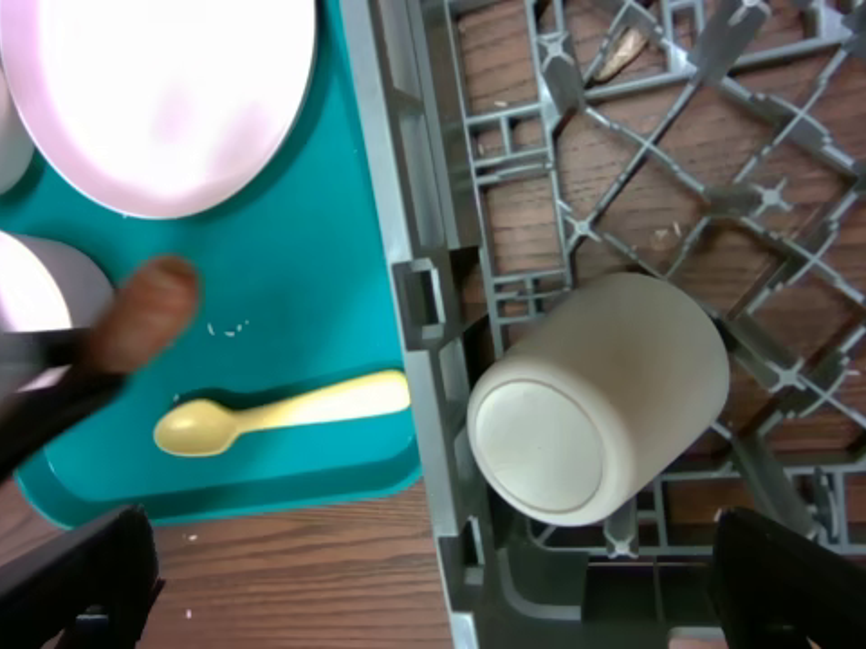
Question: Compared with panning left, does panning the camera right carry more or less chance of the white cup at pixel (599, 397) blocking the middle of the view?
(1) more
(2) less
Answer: (1)

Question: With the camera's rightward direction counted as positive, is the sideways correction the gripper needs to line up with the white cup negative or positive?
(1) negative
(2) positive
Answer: (2)

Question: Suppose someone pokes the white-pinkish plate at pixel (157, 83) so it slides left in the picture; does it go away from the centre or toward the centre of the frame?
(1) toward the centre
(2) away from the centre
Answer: (2)

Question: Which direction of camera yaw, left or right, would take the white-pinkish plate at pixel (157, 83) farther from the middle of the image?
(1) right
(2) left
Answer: (1)

